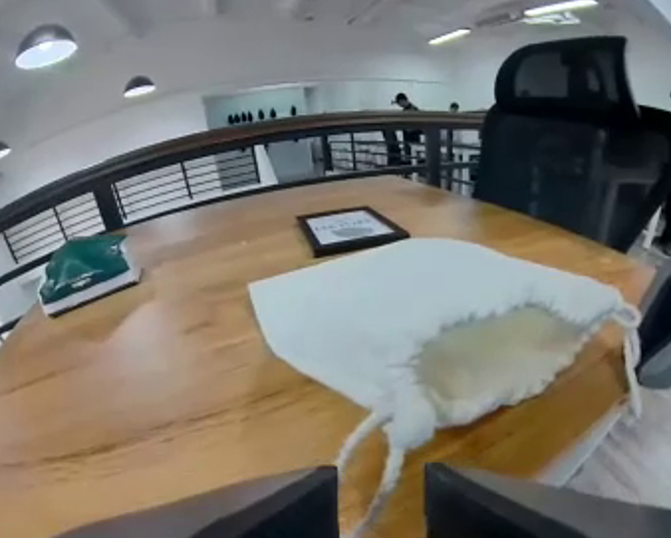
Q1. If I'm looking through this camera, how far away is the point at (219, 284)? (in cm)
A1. 40.6 cm.

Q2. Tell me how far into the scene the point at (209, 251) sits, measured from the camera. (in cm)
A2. 54.1 cm.

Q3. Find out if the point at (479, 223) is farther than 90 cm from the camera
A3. No.

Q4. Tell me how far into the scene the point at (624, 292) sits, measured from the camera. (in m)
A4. 0.274 m.

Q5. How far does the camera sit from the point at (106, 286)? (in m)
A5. 0.428 m.

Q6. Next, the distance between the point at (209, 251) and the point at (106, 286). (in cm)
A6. 18.3 cm.

